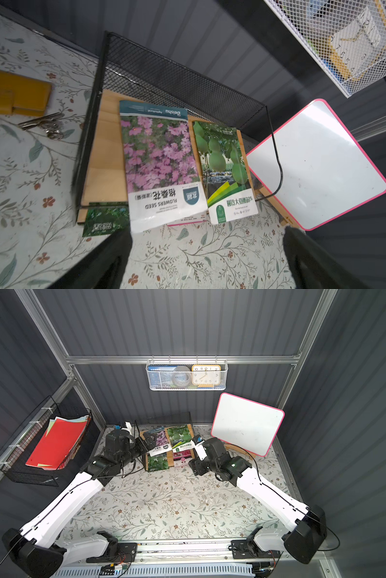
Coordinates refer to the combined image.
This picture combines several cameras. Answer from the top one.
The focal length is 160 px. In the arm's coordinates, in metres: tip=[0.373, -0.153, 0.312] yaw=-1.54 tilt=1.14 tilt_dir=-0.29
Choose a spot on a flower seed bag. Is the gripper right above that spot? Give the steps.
Flower seed bag: pixel (159, 160)
Going straight down, the gripper lands at: (114, 250)
Error right in the picture ≈ 0.003 m
Error up in the picture ≈ 0.100 m
Picture right, in the arm's axes = (cos(yaw), sin(yaw)) = (cos(-1.54), sin(-1.54)) = (0.031, -1.000)
Picture up, in the arm's axes = (-sin(yaw), cos(yaw)) = (1.000, 0.031)
Move = error right × picture right + error up × picture up = 0.003 × (0.031, -1.000) + 0.100 × (1.000, 0.031) = (0.100, 0.000) m
Target = tip + move = (0.373, -0.153) + (0.100, 0.000) = (0.473, -0.153) m
Distance to move = √(0.100² + 0.000²) = 0.100 m
Lined up (within 0.02 m)? 0.100 ≥ 0.02, so no
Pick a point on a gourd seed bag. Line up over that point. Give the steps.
Gourd seed bag: pixel (224, 165)
Going straight down, the gripper lands at: (114, 250)
Error right in the picture ≈ 0.131 m
Error up in the picture ≈ 0.129 m
Picture right, in the arm's axes = (cos(yaw), sin(yaw)) = (cos(-1.54), sin(-1.54)) = (0.031, -1.000)
Picture up, in the arm's axes = (-sin(yaw), cos(yaw)) = (1.000, 0.031)
Move = error right × picture right + error up × picture up = 0.131 × (0.031, -1.000) + 0.129 × (1.000, 0.031) = (0.133, -0.127) m
Target = tip + move = (0.373, -0.153) + (0.133, -0.127) = (0.506, -0.280) m
Distance to move = √(0.133² + (-0.127)²) = 0.184 m
Lined up before moving (within 0.02 m)? 0.184 ≥ 0.02, so no
